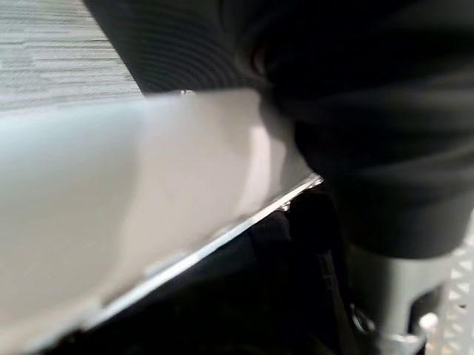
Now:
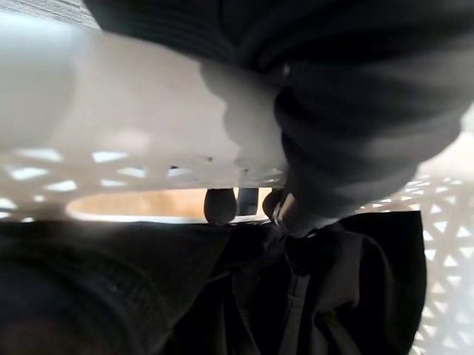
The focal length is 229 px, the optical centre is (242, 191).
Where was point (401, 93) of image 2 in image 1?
on the gripper
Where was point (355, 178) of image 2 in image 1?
on the gripper
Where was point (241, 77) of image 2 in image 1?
moved
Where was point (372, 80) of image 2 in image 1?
on the gripper
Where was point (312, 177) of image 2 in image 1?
on the gripper
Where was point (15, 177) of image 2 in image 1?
out of view
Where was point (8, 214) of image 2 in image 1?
out of view
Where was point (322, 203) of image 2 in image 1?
on the gripper
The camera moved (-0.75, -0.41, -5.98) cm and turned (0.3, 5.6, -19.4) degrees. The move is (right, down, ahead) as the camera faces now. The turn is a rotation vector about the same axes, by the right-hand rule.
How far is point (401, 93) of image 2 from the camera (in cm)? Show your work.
In image 1: it moves with the camera, so can't triangulate
Depth ≈ 4.3 cm
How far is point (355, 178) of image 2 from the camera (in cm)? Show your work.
In image 1: it moves with the camera, so can't triangulate
Depth ≈ 6.3 cm
